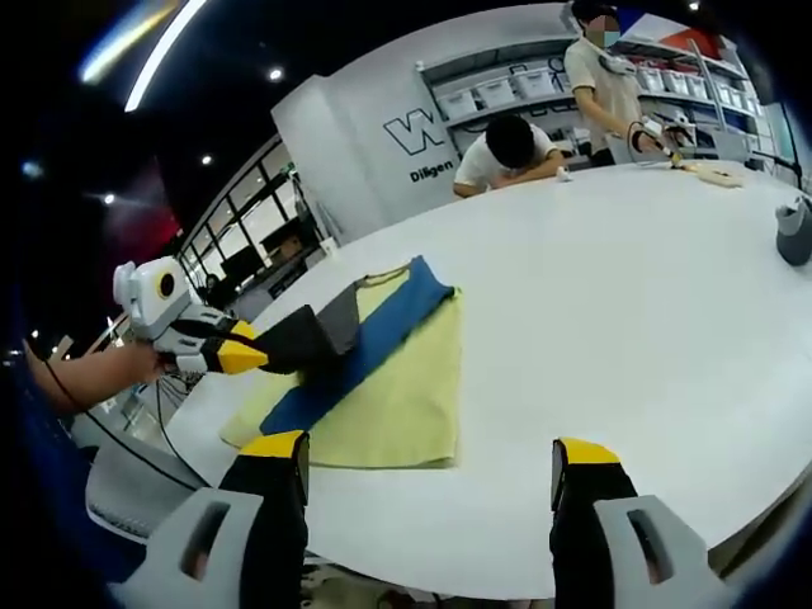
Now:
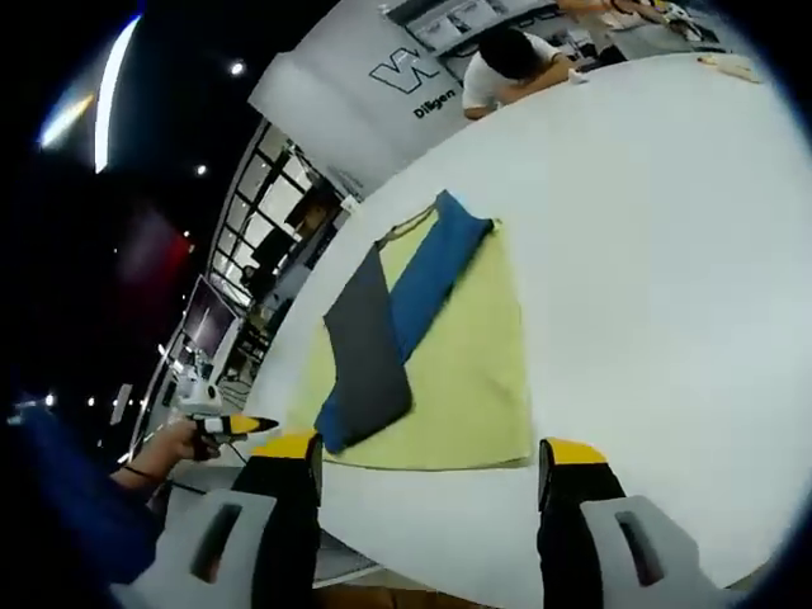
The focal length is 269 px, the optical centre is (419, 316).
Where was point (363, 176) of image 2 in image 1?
[346, 223]
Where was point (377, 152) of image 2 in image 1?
[365, 204]
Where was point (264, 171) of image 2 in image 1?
[258, 186]
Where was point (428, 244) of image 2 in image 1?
[396, 297]
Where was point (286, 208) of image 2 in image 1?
[265, 229]
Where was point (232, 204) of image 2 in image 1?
[219, 207]
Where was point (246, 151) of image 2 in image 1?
[250, 159]
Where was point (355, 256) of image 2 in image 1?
[325, 294]
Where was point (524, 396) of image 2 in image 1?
[454, 416]
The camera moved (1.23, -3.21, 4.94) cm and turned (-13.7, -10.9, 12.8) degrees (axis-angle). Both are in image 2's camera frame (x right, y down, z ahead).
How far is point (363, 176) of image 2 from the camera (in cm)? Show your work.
Same point in image 1: (346, 223)
Lens distortion: too large to triangulate
Depth by eye ≈ 253.2 cm
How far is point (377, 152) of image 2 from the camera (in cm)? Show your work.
Same point in image 1: (365, 204)
Lens distortion: too large to triangulate
Depth by eye ≈ 234.4 cm
